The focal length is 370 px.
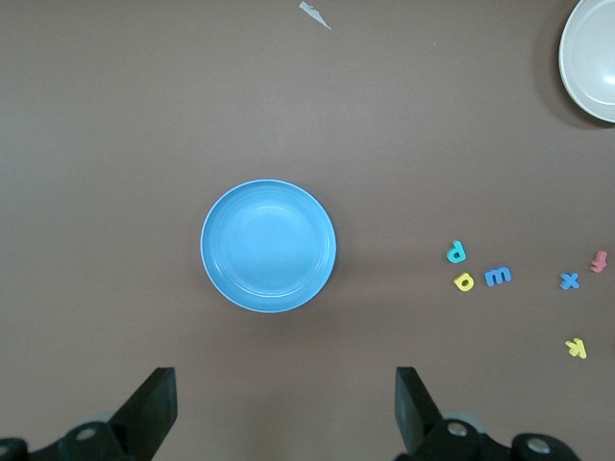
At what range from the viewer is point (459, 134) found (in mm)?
540

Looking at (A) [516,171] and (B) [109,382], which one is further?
(B) [109,382]

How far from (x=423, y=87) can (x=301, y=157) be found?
0.661 feet

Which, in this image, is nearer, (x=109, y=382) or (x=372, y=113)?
(x=372, y=113)

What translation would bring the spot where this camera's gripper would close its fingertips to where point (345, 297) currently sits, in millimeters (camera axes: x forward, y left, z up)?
(413, -64, -35)

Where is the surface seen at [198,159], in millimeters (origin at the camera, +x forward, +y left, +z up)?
(550, 166, 111)

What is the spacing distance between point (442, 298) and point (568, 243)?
0.206 metres

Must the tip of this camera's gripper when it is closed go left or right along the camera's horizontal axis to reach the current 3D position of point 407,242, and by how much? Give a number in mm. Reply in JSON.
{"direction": "right", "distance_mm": 158}

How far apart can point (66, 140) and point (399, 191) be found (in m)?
0.500

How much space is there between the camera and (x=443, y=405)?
60.0 centimetres

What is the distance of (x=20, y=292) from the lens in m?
0.583

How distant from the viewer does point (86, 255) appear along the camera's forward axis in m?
0.573

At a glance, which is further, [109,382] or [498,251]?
[109,382]

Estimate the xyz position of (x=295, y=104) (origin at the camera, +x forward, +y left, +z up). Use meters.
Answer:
(0.537, 0.022, 0.189)

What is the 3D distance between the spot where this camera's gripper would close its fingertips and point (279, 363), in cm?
45.5

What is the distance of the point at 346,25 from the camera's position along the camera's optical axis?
521 mm

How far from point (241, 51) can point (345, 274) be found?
1.176ft

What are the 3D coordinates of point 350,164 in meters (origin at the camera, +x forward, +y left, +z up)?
(0.549, -0.059, 0.103)

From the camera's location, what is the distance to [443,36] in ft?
1.709

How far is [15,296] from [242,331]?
1.192ft

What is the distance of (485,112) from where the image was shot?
21.08 inches

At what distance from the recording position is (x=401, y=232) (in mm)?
562

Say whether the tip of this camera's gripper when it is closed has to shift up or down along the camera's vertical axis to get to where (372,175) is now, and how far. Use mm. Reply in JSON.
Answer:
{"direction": "up", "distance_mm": 150}

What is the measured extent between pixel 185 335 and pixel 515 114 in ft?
1.966

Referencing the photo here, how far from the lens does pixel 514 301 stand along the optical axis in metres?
0.575
